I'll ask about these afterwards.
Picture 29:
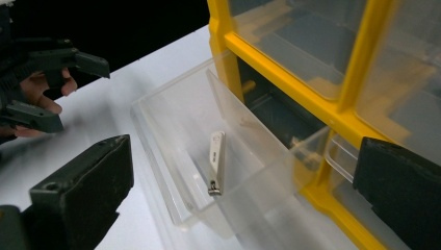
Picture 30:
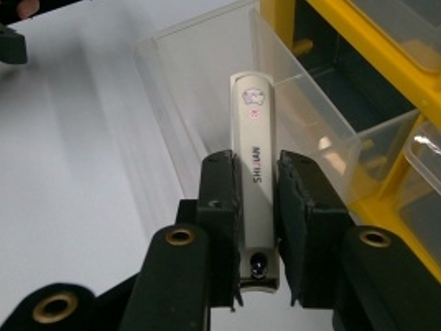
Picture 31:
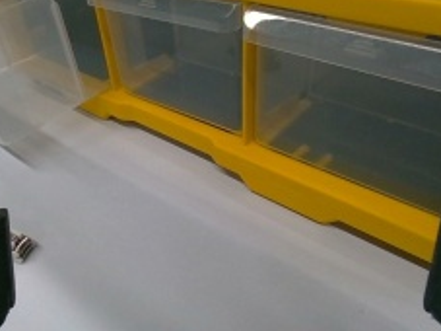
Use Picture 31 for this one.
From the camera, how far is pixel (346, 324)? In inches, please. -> 7in
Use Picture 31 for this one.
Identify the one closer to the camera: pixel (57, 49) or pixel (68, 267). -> Pixel (68, 267)
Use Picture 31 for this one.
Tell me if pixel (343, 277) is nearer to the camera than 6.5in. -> No
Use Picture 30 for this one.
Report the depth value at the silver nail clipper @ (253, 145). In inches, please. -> 4in
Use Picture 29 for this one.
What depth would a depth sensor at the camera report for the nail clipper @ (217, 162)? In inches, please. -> 9in
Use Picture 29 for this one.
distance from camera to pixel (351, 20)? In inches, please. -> 4in
